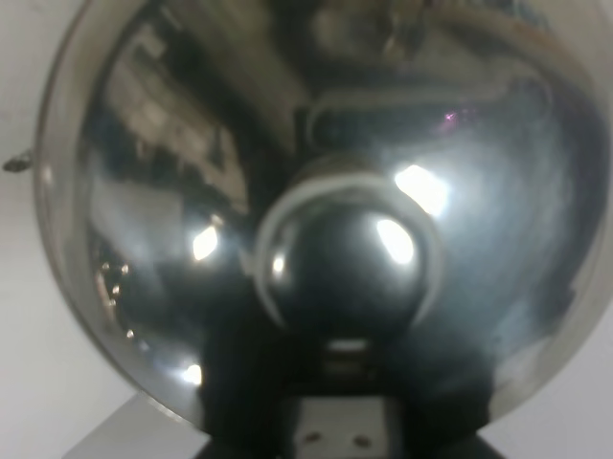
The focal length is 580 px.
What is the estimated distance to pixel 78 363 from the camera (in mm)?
324

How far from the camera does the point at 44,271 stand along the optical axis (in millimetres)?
243

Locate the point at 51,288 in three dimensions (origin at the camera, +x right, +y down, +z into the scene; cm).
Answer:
(-11.1, 2.4, 25.5)

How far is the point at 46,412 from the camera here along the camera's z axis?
354mm

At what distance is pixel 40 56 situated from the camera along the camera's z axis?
6.54 inches

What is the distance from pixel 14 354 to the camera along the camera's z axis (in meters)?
0.283

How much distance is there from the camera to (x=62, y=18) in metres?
0.160

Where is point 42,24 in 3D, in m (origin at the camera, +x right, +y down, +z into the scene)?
(-0.072, -0.057, 0.159)

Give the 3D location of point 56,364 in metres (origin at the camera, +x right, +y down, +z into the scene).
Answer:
(-0.133, 0.070, 0.313)

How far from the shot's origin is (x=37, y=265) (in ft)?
0.780

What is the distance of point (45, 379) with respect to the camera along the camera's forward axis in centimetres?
31.9

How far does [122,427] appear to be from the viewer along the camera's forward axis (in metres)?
0.436
